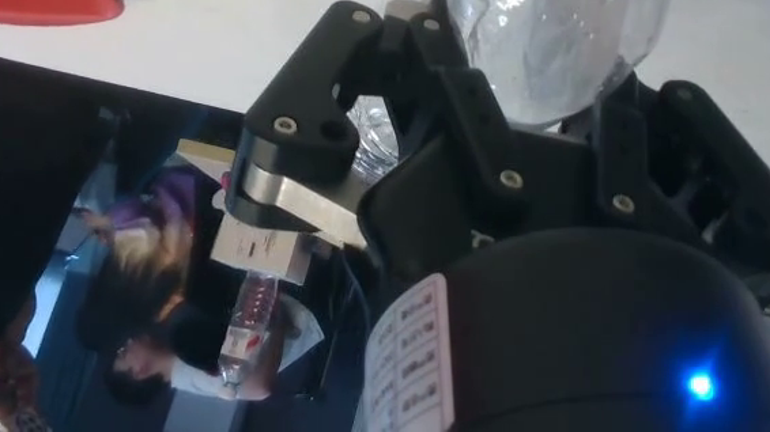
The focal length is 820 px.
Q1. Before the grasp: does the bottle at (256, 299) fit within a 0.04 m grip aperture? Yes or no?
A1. no

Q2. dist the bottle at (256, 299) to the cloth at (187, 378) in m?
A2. about 1.51 m

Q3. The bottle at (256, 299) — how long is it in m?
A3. about 0.20 m

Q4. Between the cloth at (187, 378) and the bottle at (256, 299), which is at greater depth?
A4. the cloth

